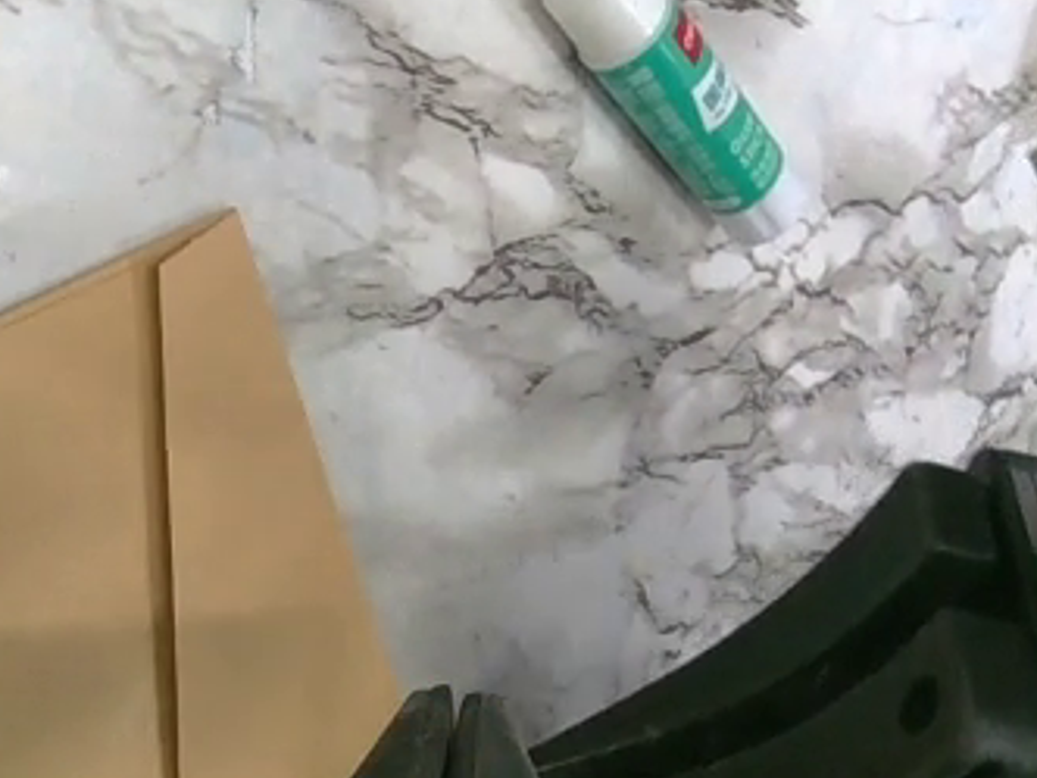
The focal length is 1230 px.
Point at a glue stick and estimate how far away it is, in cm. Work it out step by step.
Pixel: (632, 32)
Endpoints: (627, 117), (710, 50)
Span in pixels = √((710 − 627)² + (117 − 50)²) = 107 px
Physical span ≈ 1.9 cm
Distance from the camera = focal length × physical span ÷ span in pixels = 1230 × 1.9 ÷ 107 = 21.8 cm
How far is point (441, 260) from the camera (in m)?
0.214
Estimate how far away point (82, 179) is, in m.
0.164
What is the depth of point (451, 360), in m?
0.220
